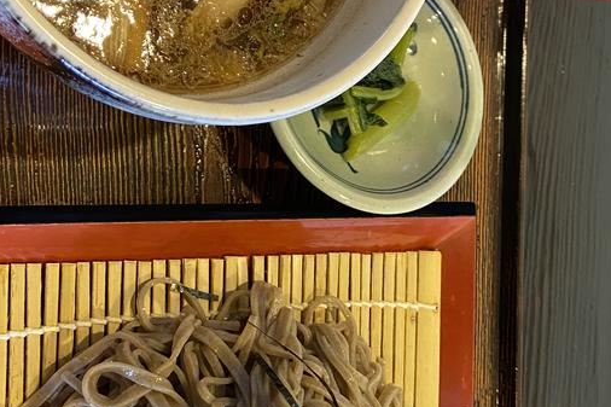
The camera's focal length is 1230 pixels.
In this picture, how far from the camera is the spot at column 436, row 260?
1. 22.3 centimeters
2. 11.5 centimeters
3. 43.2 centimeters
3
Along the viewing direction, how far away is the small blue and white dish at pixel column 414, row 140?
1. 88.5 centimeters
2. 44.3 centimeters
2
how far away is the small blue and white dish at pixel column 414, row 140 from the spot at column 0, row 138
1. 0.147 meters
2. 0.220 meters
1
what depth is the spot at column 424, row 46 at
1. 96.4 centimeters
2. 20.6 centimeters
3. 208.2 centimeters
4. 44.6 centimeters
4
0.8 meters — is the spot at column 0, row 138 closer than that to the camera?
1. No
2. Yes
2
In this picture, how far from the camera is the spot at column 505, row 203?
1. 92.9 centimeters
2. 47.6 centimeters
2
